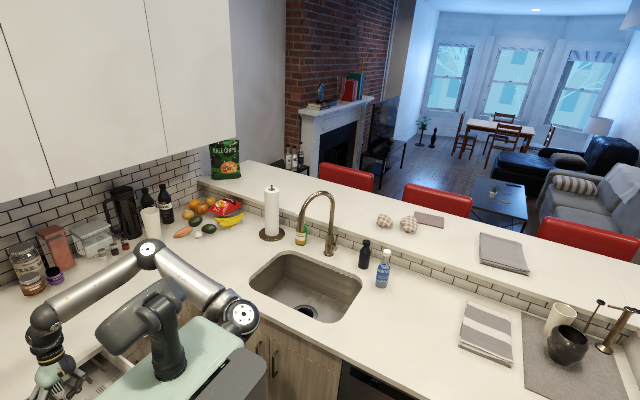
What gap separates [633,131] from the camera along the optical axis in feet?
14.952

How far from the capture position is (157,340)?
0.647m

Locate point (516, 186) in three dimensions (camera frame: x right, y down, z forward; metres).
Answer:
(2.511, -0.173, 4.002)

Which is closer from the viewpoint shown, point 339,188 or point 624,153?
point 339,188

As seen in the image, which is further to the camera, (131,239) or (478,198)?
(478,198)

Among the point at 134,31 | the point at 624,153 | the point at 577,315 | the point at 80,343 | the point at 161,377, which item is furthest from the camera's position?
the point at 624,153

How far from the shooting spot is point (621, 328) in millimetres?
1154

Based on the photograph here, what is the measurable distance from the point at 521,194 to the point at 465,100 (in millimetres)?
4829

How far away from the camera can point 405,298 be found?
1.411m

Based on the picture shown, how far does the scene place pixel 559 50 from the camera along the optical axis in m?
6.642

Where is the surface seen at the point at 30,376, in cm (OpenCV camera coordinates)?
(-91.7, 55.9, 99.2)

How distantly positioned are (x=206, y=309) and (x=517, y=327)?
1231 mm

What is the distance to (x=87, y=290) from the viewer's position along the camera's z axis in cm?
86.3

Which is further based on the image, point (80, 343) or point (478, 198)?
point (478, 198)

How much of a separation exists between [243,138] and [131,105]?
1.720 m

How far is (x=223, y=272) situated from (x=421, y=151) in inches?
240.14

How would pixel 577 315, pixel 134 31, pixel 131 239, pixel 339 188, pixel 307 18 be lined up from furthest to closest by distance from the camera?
pixel 307 18 > pixel 339 188 > pixel 131 239 > pixel 577 315 > pixel 134 31

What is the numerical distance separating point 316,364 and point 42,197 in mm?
1386

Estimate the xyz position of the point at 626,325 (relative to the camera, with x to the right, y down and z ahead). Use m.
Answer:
(1.154, 0.472, 1.179)

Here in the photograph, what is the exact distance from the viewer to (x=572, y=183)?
3.793 metres

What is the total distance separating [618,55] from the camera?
591.2 cm

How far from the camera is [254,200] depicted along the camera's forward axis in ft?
6.270

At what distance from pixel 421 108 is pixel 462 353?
303.44 inches
